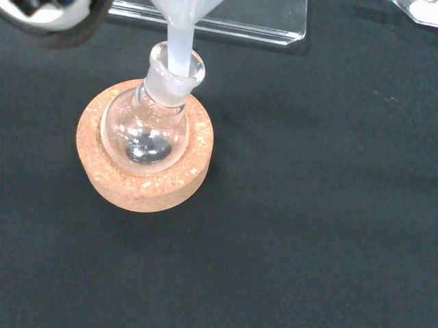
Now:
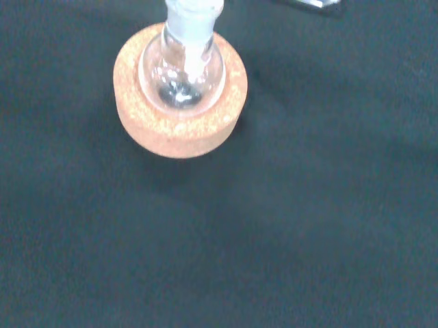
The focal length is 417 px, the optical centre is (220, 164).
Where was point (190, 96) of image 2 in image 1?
[156, 151]
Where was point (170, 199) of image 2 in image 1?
[144, 257]
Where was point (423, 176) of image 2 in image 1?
[403, 207]
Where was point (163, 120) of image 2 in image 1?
[128, 179]
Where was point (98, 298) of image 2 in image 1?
out of view
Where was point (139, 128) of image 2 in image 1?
[106, 189]
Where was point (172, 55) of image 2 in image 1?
[131, 116]
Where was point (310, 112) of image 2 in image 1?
[282, 152]
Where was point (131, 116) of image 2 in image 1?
[96, 178]
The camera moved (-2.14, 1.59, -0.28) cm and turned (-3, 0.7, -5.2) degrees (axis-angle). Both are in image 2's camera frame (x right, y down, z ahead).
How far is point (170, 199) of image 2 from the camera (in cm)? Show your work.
Match in image 1: (144, 257)
Lens distortion: small
Without the rotation = (144, 257) rotated by (3, -0.7, 5.2) degrees = (132, 227)
Shift in x = 132 - 170 = -38 px
Pixels from centre = 132 - 220 = -88 px
Depth = (focal length · move right - pixels from centre · move ahead) / shift = (417 · (-2.14) - (-88) · (-0.28)) / (-38) = (-892.38 - 24.64) / (-38) = -917.02 / (-38) = 24.1 cm
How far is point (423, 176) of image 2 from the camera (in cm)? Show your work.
Match in image 1: (403, 207)
Lens distortion: small
Without the rotation = (403, 207) rotated by (3, -0.7, 5.2) degrees = (392, 201)
Shift in x = 392 - 423 = -31 px
Pixels from centre = 392 - 220 = 172 px
Depth = (focal length · move right - pixels from centre · move ahead) / shift = (417 · (-2.14) - 172 · (-0.28)) / (-31) = (-892.38 - (-48.16)) / (-31) = -844.22 / (-31) = 27.2 cm
